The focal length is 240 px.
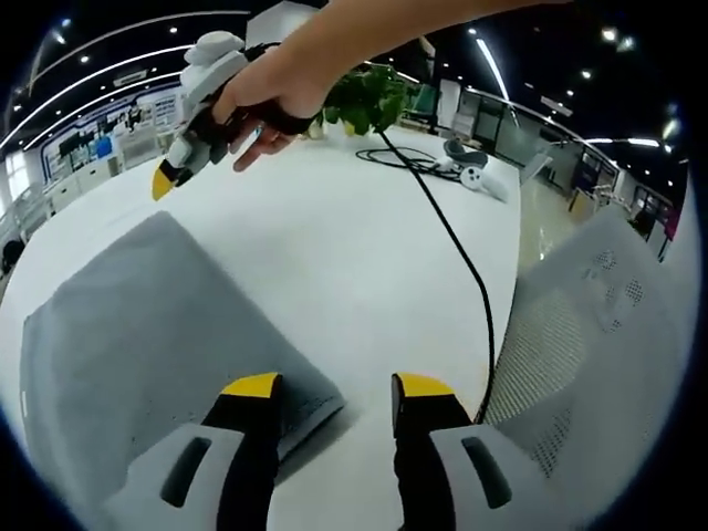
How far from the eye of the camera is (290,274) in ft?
0.734

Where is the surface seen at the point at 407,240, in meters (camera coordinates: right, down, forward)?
(0.075, -0.035, 0.290)

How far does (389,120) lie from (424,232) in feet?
1.545

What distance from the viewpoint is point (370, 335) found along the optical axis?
0.180 meters

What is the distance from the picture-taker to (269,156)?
558 millimetres

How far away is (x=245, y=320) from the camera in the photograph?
0.519 feet

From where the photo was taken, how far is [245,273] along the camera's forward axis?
0.218 m

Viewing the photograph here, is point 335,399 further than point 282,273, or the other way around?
point 282,273

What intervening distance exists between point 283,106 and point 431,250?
0.230 metres

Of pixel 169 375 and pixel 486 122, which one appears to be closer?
pixel 169 375

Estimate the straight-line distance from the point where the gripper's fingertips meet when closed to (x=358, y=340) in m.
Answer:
0.053

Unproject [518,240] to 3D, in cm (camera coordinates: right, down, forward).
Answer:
(30.3, -5.0, 33.7)

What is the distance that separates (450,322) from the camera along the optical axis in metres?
0.195

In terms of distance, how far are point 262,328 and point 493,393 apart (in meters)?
0.185

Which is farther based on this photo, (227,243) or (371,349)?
(227,243)

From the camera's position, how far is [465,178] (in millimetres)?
506

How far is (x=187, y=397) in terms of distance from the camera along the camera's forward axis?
10.9 centimetres

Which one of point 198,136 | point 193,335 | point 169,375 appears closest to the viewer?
point 169,375

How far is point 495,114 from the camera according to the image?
4.570 m

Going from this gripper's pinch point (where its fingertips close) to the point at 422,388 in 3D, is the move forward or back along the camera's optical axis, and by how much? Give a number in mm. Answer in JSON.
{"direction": "back", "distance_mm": 35}

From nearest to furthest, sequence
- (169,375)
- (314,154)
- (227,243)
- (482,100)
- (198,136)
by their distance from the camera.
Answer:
(169,375) < (198,136) < (227,243) < (314,154) < (482,100)

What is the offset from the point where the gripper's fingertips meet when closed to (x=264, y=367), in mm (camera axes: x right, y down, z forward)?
(-50, 12, 7)

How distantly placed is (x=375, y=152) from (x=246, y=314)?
0.665 metres

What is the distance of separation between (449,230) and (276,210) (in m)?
0.257

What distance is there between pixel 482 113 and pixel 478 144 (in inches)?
39.66

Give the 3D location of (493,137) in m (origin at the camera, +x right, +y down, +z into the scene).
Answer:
(4.166, -3.748, 4.983)

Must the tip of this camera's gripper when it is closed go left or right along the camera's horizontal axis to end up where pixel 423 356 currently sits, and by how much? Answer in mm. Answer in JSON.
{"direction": "right", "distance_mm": 61}
